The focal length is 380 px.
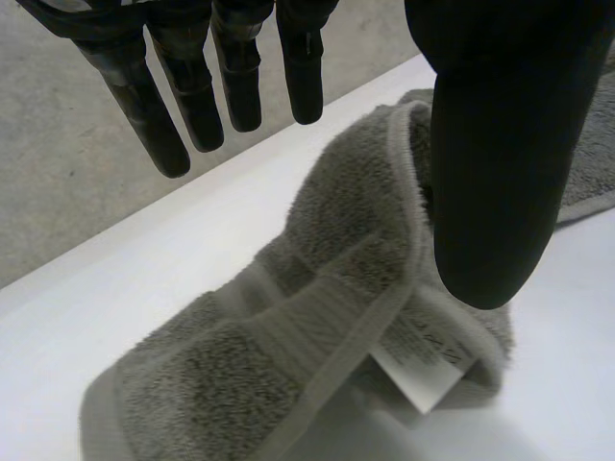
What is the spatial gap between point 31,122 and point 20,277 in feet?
0.765

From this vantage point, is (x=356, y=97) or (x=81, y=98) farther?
(x=356, y=97)

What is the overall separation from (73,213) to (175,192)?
0.518 feet

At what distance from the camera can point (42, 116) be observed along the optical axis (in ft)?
1.789

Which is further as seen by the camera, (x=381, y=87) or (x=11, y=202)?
(x=381, y=87)

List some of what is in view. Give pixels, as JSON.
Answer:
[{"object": "white label", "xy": [423, 369]}]

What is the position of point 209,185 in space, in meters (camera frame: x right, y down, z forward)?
(-0.158, -0.076, 0.599)

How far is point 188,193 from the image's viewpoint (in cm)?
60.6

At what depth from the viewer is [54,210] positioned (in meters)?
0.578

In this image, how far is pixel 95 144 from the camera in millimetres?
586

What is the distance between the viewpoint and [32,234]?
0.570 meters

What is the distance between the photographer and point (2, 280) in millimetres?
562

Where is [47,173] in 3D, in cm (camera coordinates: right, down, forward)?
(-39.3, -9.1, 56.3)

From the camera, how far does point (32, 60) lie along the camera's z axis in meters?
0.525

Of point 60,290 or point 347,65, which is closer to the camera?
point 60,290

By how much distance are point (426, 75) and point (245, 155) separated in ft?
1.188

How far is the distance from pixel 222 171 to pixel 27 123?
284 mm

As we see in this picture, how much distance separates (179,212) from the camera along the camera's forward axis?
537 mm
